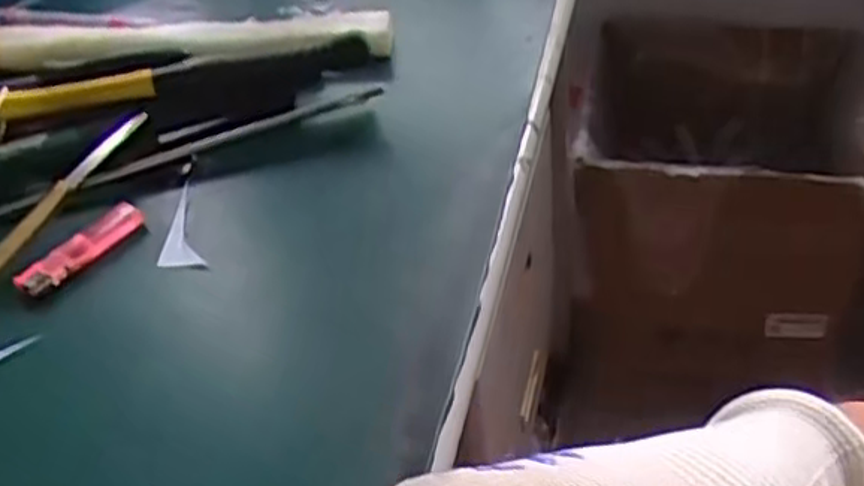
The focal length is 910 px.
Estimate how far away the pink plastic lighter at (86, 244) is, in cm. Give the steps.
Endpoints: (20, 291), (138, 208)
Actual size ≈ 8.3 cm
Size in pixels = √((138 − 20)² + (291 − 208)²) = 144 px
Depth = focal length × actual size / size in pixels = 910 × 8.3 / 144 = 52.5 cm
